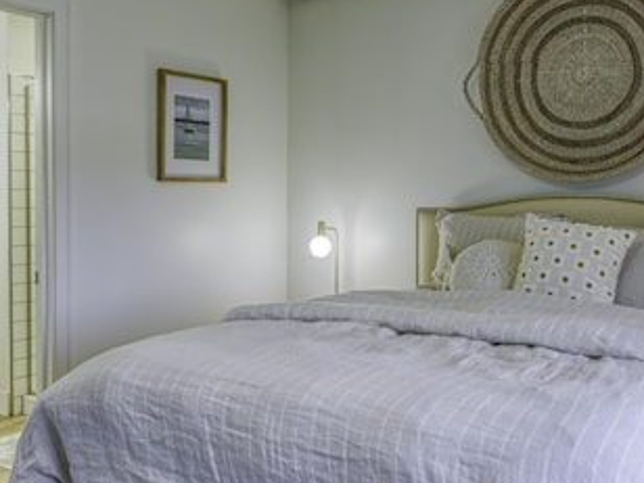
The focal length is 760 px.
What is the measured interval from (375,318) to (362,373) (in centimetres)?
59

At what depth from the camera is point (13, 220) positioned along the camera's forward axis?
14.4ft

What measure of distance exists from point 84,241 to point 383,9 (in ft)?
6.38

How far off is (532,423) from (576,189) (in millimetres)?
2166

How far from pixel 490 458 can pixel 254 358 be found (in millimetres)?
737

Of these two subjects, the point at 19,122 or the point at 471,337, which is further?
the point at 19,122

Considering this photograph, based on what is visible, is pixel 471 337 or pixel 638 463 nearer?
pixel 638 463

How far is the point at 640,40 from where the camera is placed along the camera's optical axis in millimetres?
3128

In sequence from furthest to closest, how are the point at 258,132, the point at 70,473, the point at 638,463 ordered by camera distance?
the point at 258,132 → the point at 70,473 → the point at 638,463

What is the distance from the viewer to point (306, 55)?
4.35 meters

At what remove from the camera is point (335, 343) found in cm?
210

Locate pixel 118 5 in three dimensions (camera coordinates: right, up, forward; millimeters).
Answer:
(-917, 1072, 3473)

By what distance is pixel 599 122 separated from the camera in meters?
3.26

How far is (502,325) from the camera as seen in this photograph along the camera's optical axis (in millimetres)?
2147

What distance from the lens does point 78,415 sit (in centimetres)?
195

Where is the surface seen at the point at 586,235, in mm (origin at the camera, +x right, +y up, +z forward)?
(1020, 25, 2862)

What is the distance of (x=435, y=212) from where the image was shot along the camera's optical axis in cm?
379

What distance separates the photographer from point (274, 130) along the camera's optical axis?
4.36 metres

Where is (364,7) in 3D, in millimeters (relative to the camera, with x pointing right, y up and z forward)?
(237, 1272, 4080)

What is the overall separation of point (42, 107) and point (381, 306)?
174 centimetres

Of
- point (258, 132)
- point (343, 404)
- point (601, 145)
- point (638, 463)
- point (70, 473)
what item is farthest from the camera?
point (258, 132)

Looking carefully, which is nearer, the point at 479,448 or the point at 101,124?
the point at 479,448

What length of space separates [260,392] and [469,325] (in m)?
0.74
